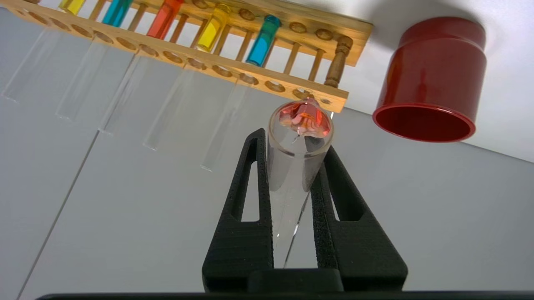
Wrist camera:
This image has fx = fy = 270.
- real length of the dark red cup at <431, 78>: 0.11 meters
